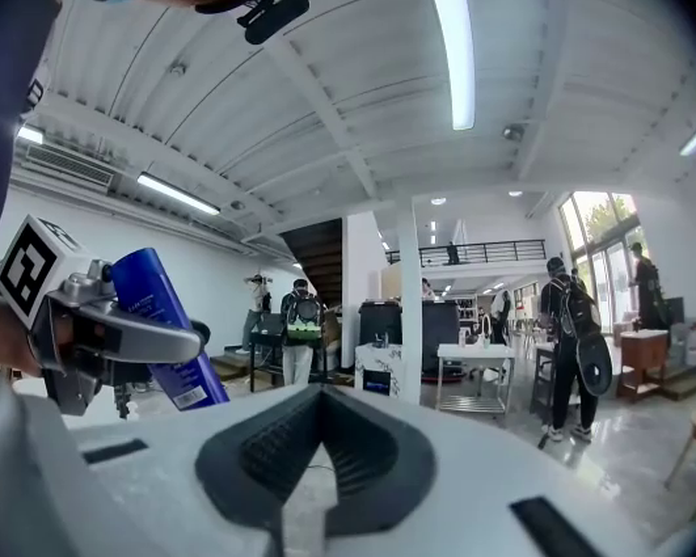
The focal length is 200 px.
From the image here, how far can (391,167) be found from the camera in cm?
224.5

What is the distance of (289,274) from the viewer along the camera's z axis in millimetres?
5687

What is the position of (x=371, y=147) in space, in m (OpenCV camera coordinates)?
(0.277, -1.402, 1.934)

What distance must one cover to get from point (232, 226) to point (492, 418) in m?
4.863

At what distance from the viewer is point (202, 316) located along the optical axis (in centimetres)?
311.6

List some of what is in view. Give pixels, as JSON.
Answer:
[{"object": "bottle", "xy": [146, 283]}]

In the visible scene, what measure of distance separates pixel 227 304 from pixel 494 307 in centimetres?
473.0

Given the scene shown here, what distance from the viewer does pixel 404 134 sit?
5.736 feet

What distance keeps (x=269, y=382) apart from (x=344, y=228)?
8.676 ft

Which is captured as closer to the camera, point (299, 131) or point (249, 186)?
point (299, 131)

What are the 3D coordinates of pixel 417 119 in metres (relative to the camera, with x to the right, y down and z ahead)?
(0.678, -1.478, 1.568)

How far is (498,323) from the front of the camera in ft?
7.341

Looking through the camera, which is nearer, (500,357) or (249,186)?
(500,357)

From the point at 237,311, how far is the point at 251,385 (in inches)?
83.51

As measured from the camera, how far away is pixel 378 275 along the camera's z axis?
431.1 centimetres

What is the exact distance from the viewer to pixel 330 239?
139.72 inches

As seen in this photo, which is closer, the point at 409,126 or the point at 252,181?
the point at 409,126

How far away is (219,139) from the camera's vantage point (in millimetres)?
1562
